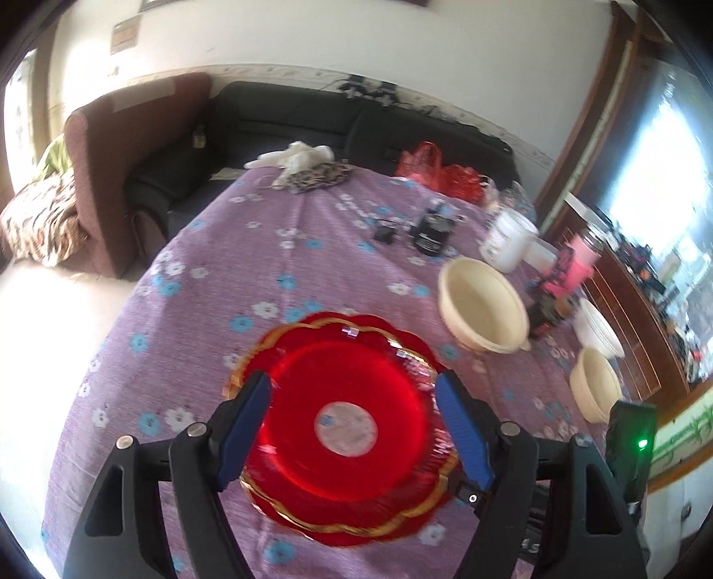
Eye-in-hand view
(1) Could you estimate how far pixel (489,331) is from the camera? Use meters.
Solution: Pixel (489,331) sits about 0.360 meters away.
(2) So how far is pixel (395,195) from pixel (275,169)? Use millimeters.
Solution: I'd say 269 millimeters.
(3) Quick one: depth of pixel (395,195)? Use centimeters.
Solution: Approximately 57.5 centimeters.
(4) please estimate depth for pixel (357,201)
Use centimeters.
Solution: The camera is 51.0 centimeters from pixel (357,201).
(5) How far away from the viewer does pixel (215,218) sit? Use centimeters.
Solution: I'd say 36.7 centimeters.
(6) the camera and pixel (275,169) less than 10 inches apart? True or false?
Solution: False
